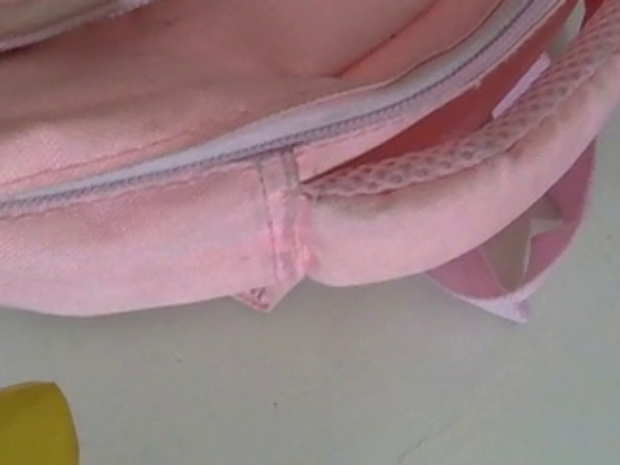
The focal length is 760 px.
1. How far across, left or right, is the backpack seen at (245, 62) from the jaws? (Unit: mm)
left by 28 mm
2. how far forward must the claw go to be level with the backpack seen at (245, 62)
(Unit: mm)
around 67 mm
